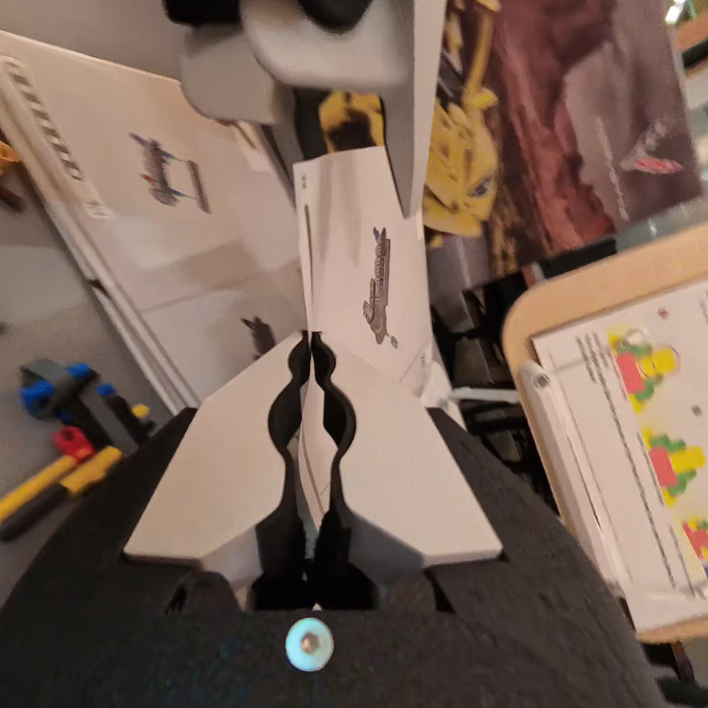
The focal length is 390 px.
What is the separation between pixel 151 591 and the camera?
0.05 metres

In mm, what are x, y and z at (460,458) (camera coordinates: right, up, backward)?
(22, -22, -83)

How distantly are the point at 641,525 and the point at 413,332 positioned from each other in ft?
0.99

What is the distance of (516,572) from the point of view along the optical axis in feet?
0.20

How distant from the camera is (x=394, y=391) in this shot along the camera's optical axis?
0.10m

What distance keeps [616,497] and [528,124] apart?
0.31 metres

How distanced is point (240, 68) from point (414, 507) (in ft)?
0.53

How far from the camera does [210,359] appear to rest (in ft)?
0.69

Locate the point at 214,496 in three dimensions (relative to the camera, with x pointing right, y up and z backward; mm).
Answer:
(-27, -27, -70)

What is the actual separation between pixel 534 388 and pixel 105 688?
1.175 ft

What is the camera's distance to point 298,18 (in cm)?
10.5

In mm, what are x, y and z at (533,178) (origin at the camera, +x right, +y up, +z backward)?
(130, 128, -312)

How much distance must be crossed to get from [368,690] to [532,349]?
1.175 ft

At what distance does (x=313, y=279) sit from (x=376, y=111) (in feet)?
0.79

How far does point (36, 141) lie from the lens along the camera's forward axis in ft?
0.56

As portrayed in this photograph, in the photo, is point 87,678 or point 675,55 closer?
point 87,678

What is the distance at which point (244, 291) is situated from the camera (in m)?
0.25

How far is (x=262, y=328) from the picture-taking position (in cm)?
25.6

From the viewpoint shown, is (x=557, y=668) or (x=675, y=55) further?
(x=675, y=55)

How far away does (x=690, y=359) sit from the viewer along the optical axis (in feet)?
1.17
